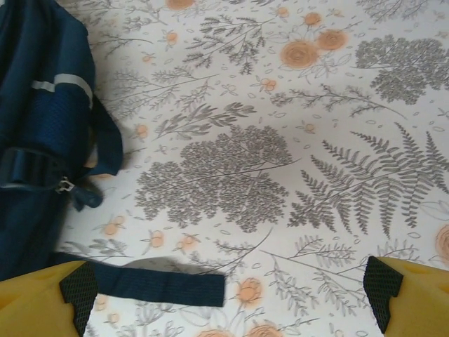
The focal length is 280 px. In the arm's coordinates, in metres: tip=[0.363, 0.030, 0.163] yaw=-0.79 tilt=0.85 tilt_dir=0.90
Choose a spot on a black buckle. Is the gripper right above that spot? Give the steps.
Black buckle: pixel (29, 170)
Spot straight below the gripper: (251, 279)
Error right in the picture ≈ -0.159 m
Error up in the picture ≈ 0.076 m
Picture right, in the arm's axes = (cos(yaw), sin(yaw)) = (cos(-0.79), sin(-0.79)) = (0.704, -0.710)
Picture up, in the arm's axes = (-sin(yaw), cos(yaw)) = (0.710, 0.704)
Move = error right * picture right + error up * picture up = -0.159 * (0.704, -0.710) + 0.076 * (0.710, 0.704) = (-0.058, 0.166) m
Goal = tip + move = (0.363, 0.030) + (-0.058, 0.166) = (0.305, 0.196) m
Distance to move = sqrt((-0.058)^2 + 0.166^2) = 0.176 m
Lined up (within 0.02 m)? 0.176 >= 0.02, so no
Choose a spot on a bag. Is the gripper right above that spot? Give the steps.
Bag: pixel (50, 108)
Spot straight below the gripper: (251, 279)
Error right in the picture ≈ -0.163 m
Error up in the picture ≈ 0.138 m
Picture right, in the arm's axes = (cos(yaw), sin(yaw)) = (cos(-0.79), sin(-0.79)) = (0.704, -0.710)
Picture up, in the arm's axes = (-sin(yaw), cos(yaw)) = (0.710, 0.704)
Move = error right * picture right + error up * picture up = -0.163 * (0.704, -0.710) + 0.138 * (0.710, 0.704) = (-0.017, 0.213) m
Goal = tip + move = (0.363, 0.030) + (-0.017, 0.213) = (0.346, 0.243) m
Distance to move = sqrt((-0.017)^2 + 0.213^2) = 0.214 m
Lined up (within 0.02 m)? 0.214 >= 0.02, so no
